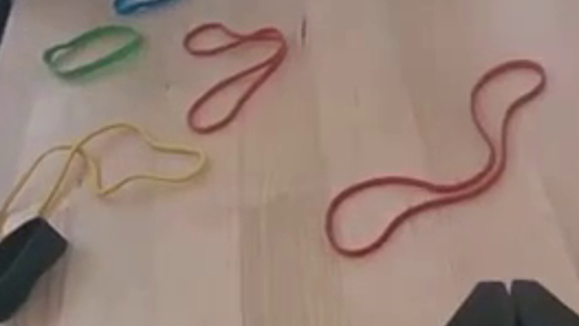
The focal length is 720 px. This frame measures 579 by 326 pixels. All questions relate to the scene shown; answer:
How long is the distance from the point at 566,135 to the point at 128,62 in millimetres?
290

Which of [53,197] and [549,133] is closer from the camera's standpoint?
[549,133]

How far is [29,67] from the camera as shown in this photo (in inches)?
21.01

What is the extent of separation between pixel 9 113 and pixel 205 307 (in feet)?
0.798

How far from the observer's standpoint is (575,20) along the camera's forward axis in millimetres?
351

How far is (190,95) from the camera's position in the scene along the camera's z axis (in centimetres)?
43.8

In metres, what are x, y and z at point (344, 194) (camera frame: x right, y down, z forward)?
(0.027, 0.015, 0.338)

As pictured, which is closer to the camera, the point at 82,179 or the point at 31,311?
the point at 31,311

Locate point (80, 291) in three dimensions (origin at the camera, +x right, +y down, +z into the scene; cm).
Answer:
(-9.8, 6.3, 36.9)

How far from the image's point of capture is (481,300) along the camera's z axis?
0.093 metres

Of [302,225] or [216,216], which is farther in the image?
[216,216]

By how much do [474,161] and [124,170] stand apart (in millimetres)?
198

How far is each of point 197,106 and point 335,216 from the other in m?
0.133

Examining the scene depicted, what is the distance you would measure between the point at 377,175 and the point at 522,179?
0.070m

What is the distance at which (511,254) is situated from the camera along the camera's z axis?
10.99 inches

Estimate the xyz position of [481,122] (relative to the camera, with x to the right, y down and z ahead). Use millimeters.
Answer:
(91, -20, 333)

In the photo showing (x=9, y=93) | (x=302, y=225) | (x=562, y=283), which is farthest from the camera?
(x=9, y=93)

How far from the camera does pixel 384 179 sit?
0.333 meters

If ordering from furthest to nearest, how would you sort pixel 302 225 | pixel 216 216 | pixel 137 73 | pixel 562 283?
pixel 137 73 → pixel 216 216 → pixel 302 225 → pixel 562 283

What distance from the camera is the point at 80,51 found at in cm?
52.1

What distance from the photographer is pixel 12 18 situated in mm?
592

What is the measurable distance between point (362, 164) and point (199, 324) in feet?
0.344

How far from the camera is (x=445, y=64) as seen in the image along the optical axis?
36.8 centimetres
